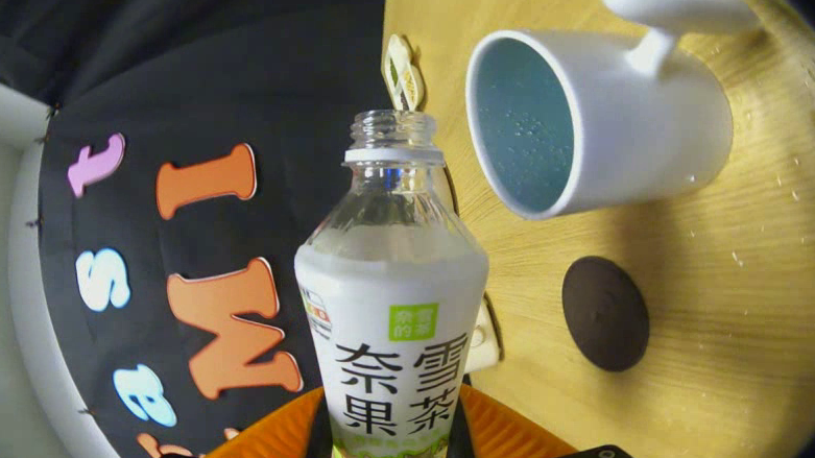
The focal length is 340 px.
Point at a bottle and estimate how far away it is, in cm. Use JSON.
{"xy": [392, 259], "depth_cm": 8.6}
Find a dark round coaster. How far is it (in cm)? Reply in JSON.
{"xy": [619, 324], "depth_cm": 22.1}
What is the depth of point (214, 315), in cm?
64.7
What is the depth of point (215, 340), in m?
0.642
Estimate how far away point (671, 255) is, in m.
0.164
